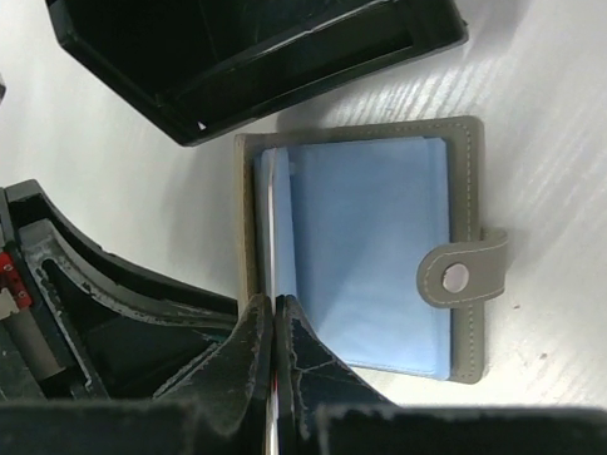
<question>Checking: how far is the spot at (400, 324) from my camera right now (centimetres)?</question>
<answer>22.2 centimetres</answer>
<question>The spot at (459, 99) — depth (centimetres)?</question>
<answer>20.2 centimetres</answer>
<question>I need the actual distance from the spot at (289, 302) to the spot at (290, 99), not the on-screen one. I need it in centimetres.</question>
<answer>9.3 centimetres</answer>
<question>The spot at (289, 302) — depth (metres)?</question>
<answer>0.135 metres</answer>
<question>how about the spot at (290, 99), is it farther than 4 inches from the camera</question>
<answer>Yes</answer>
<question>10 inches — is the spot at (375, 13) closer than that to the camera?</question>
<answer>Yes</answer>
